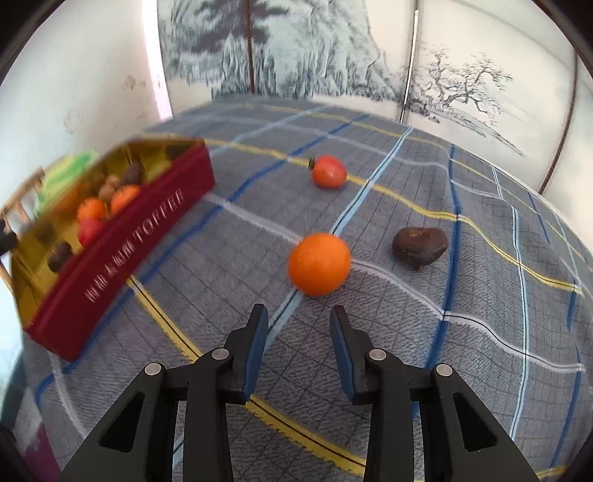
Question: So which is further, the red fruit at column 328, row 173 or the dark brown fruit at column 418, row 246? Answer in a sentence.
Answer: Of the pair the red fruit at column 328, row 173 and the dark brown fruit at column 418, row 246, the one farther out is the red fruit.

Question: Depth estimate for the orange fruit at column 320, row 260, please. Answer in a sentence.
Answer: The orange fruit at column 320, row 260 appears at a camera distance of 12.4 cm.

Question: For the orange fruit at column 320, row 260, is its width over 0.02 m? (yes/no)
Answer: yes

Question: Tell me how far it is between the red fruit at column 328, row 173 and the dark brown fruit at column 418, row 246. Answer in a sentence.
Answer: The Euclidean distance from the red fruit at column 328, row 173 to the dark brown fruit at column 418, row 246 measures 11.1 cm.

